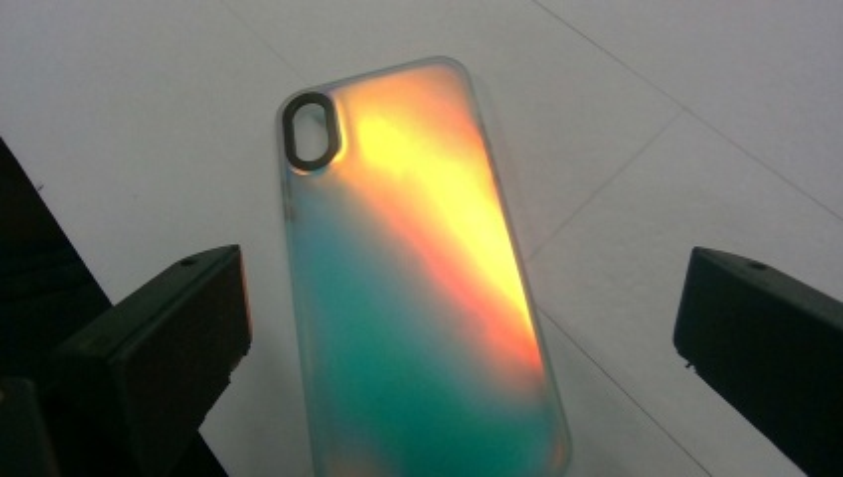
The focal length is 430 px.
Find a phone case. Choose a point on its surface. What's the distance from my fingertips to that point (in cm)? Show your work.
Where the fingertips would meet: at (454, 263), depth ≈ 11.2 cm
Phone case: at (432, 394), depth ≈ 13.9 cm
Ahead = object depth - fingertip depth = 13.9 - 11.2 = 2.7 cm
Right of the fingertips ≈ -0.5 cm
Down from the fingertips ≈ 4.4 cm
Straight-line distance = sqrt(ahead^2 + right^2 + down^2) = sqrt(2.7^2 + (-0.5)^2 + 4.4^2) = 5.2 cm
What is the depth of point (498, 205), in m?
0.154
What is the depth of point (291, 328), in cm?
14.9
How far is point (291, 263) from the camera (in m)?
0.155
